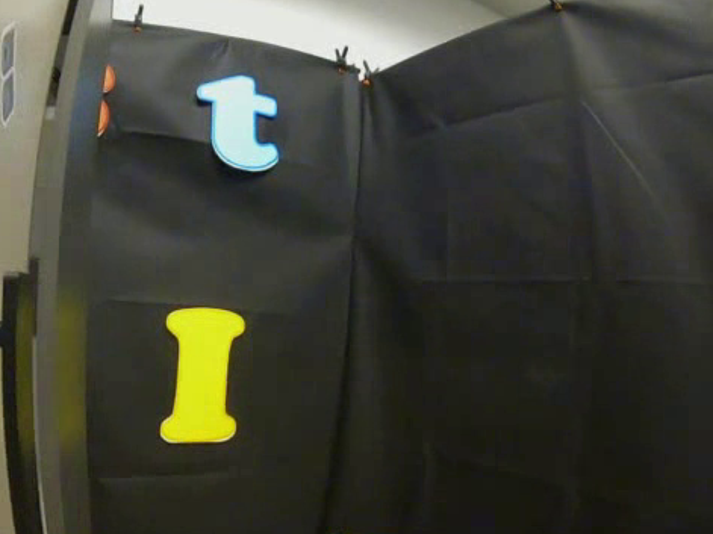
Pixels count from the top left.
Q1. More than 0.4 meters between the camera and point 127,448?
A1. Yes

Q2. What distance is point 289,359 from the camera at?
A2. 1.019 meters

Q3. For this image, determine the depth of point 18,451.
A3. 0.114 meters

